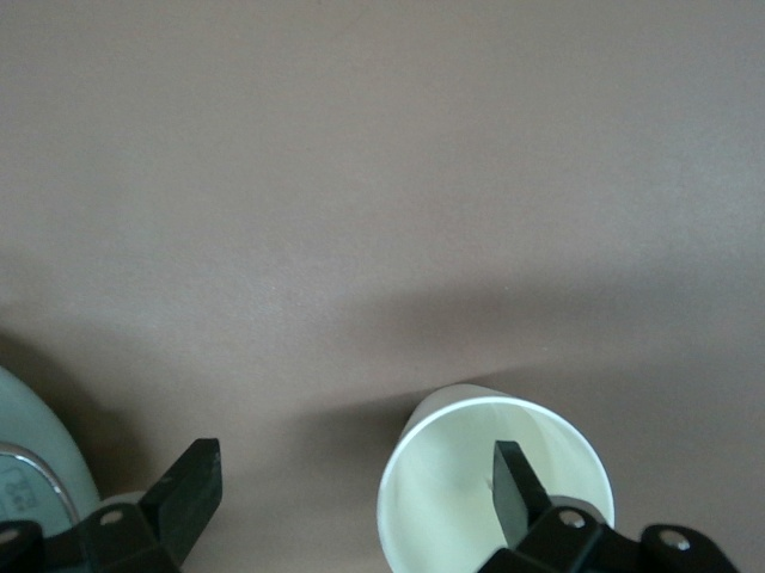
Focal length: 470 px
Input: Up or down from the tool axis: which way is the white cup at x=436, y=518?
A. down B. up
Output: A
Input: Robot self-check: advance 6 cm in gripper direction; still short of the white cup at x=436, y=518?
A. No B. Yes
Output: A
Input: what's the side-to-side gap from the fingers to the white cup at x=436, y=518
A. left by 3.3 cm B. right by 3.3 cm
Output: B
